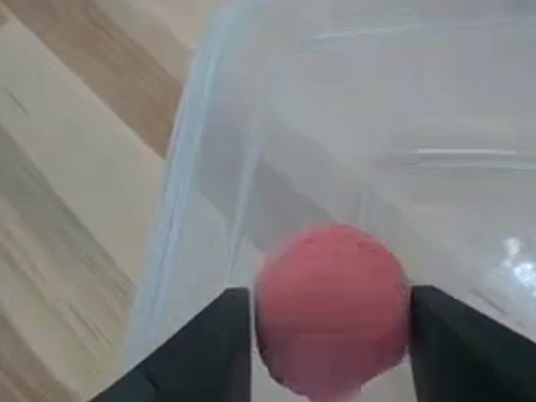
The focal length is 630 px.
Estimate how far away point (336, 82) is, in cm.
24.5
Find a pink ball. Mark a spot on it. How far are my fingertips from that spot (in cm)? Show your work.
Where the fingertips would meet: pixel (332, 309), depth ≈ 10.9 cm
Pink ball: pixel (331, 282), depth ≈ 10.1 cm
Ahead = object depth - fingertip depth = 10.1 - 10.9 = -0.8 cm
Right of the fingertips ≈ -0.1 cm
Down from the fingertips ≈ -0.6 cm
Straight-line distance = √(ahead² + right² + down²) = √((-0.8)² + (-0.1)² + (-0.6)²) = 1.0 cm
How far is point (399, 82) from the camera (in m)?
0.235
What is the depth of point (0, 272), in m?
0.283
